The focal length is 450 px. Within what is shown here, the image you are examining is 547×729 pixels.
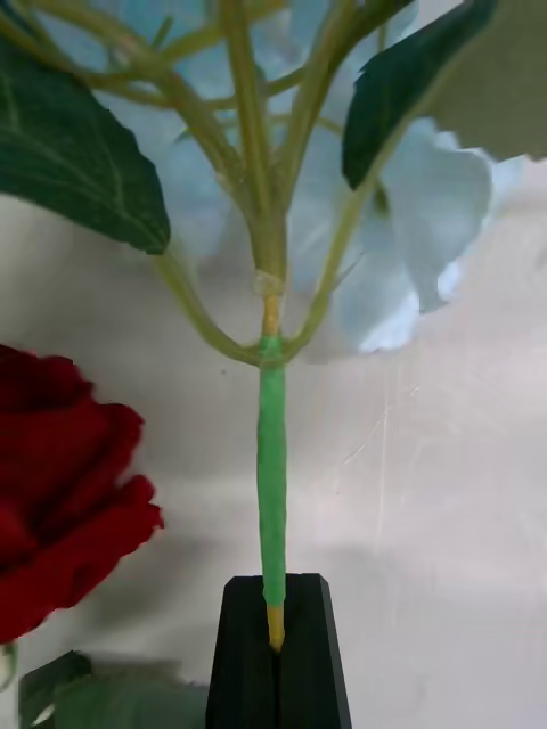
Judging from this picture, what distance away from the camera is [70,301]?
126 mm

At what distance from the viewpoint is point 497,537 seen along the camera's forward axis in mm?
134

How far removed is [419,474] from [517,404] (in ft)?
0.11

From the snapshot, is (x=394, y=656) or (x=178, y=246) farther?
(x=394, y=656)

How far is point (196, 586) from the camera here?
14.3cm

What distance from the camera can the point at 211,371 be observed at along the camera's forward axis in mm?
128

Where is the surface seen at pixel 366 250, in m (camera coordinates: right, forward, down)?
(0.025, 0.115, -0.030)

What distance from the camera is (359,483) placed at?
133mm

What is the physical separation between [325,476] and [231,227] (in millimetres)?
76

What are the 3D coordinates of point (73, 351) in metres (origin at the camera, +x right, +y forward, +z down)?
(-0.056, 0.129, -0.004)

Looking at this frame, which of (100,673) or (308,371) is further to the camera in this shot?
(100,673)

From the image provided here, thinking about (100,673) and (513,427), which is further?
(100,673)

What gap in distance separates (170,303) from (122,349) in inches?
0.76

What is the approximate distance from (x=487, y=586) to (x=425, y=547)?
2.4cm

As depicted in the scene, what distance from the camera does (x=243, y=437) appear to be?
131 mm

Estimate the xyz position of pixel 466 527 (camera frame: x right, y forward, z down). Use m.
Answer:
(0.060, 0.134, 0.049)

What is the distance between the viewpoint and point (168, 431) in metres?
0.13

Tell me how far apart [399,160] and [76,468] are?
11.8cm

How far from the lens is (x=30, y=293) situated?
4.96 inches

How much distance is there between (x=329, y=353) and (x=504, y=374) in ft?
0.16

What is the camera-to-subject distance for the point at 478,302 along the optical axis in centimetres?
12.0
